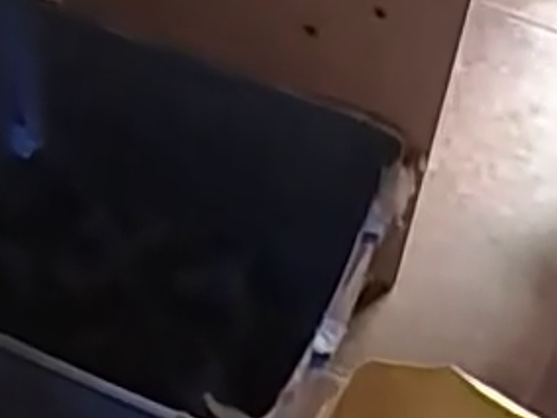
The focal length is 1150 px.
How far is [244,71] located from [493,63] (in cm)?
53.1

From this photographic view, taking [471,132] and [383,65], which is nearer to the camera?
[383,65]

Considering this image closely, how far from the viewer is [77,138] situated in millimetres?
1321

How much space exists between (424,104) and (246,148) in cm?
22.5

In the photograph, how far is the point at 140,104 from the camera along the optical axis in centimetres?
124.5

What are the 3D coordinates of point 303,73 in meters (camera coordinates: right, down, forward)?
(0.022, -0.127, 1.091)

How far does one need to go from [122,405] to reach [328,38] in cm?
38.0

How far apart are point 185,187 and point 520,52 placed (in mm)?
513

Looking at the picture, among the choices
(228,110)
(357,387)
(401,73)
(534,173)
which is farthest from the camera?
(534,173)

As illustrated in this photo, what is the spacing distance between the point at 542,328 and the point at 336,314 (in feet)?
1.499

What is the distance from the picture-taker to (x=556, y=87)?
4.996ft

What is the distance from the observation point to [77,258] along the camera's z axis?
126.4 cm

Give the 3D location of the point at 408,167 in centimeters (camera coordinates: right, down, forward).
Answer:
(12.1, -3.8, 109.1)

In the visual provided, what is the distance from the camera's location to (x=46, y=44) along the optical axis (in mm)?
1210

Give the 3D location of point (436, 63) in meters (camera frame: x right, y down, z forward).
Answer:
(0.140, -0.129, 1.047)

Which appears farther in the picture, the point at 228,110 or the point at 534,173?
the point at 534,173

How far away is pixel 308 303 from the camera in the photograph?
4.095 feet

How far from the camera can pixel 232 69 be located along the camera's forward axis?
44.52 inches

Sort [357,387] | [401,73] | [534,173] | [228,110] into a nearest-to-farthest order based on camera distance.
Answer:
[357,387] < [401,73] < [228,110] < [534,173]

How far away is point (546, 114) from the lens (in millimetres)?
1465

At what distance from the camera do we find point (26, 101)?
1292 mm

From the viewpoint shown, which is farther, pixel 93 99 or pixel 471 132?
pixel 471 132

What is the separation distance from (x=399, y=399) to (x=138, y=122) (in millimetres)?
776
